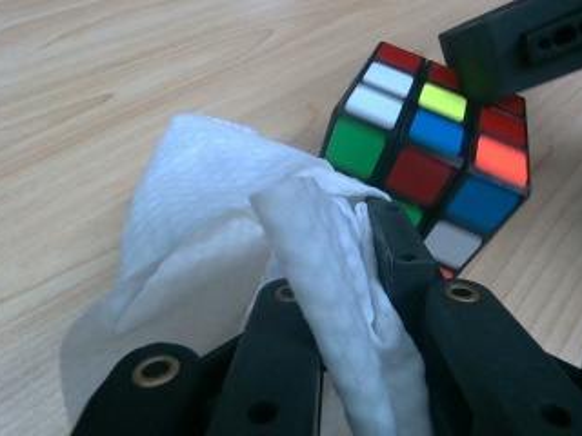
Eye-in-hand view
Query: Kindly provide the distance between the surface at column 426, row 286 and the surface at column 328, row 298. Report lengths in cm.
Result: 2.5
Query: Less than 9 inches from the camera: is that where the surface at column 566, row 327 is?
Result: Yes.
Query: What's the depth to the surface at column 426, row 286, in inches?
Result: 2.9
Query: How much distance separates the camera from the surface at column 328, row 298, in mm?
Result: 60
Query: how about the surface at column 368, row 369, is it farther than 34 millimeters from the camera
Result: Yes.
